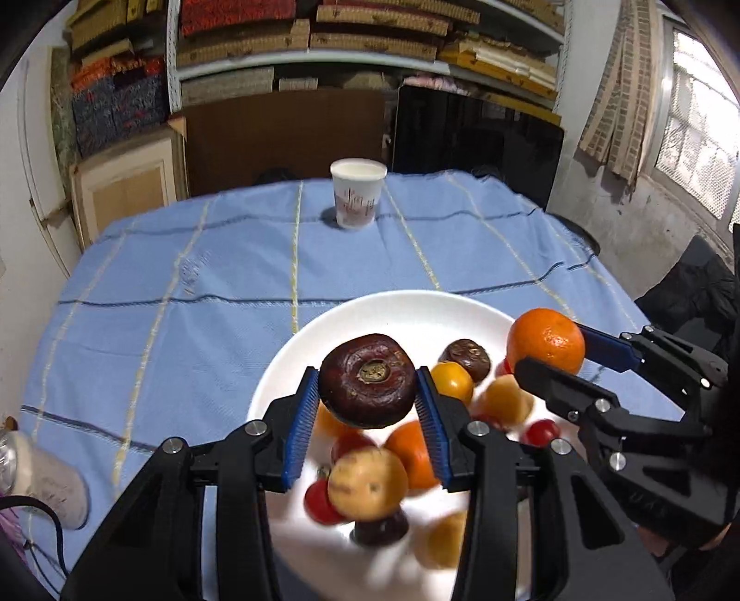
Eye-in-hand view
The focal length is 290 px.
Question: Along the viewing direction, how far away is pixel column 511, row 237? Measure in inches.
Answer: It's 16.3 inches away.

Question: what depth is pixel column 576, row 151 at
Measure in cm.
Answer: 109.4 centimeters, roughly.

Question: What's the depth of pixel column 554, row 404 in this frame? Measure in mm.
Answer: Depth: 95 millimeters.

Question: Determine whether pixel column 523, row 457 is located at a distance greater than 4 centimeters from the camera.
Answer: yes

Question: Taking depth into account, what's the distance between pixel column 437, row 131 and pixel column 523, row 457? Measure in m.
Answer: ~1.251 meters

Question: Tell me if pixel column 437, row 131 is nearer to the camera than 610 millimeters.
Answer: no

